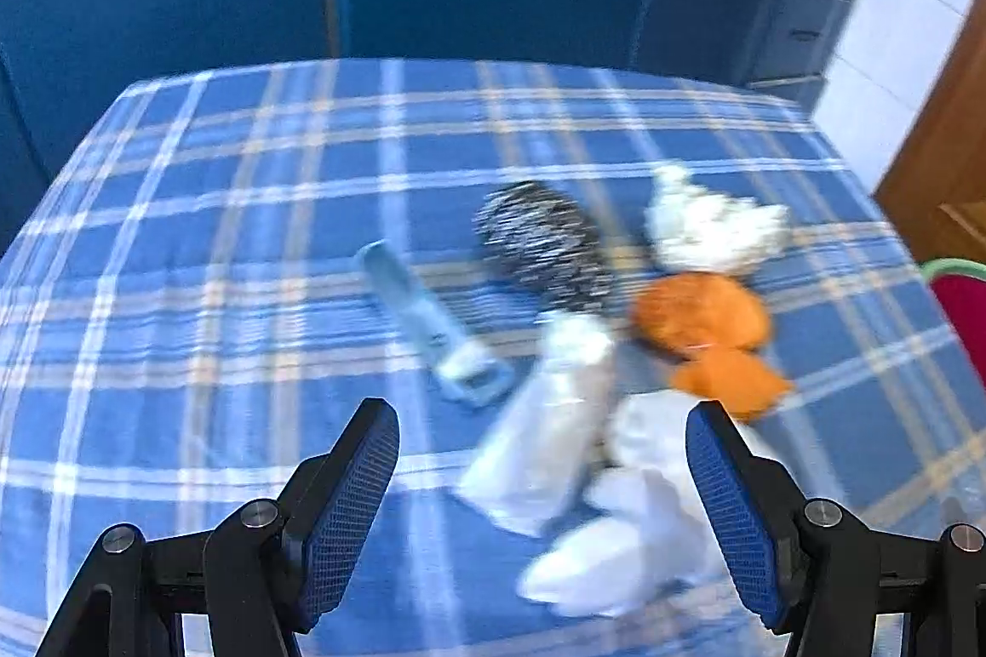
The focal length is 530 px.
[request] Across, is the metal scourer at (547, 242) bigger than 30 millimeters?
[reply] yes
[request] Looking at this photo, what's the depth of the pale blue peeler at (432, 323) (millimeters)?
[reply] It's 203 millimeters away.
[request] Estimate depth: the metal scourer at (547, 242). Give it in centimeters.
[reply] Depth: 20.0 centimeters.
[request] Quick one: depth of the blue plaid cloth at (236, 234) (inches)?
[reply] Roughly 8.9 inches from the viewpoint.
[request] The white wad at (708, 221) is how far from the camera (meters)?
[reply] About 0.211 meters.
